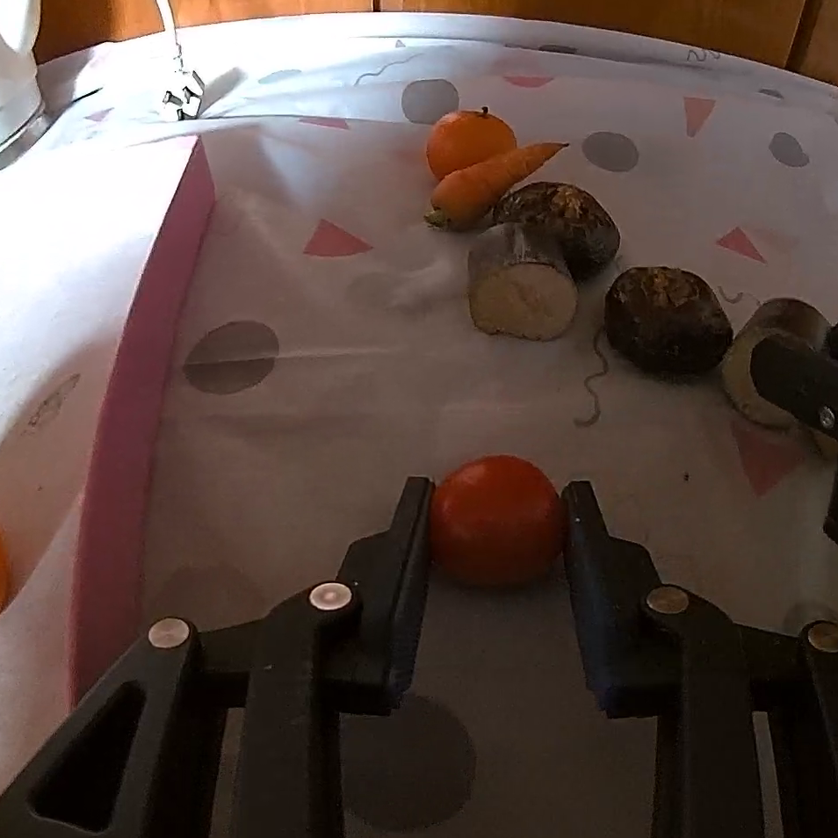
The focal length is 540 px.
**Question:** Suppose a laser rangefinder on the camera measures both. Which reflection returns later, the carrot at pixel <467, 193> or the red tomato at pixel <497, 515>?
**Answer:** the carrot

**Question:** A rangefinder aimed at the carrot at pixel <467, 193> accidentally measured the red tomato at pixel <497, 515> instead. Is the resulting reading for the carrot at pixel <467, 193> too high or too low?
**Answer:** too low

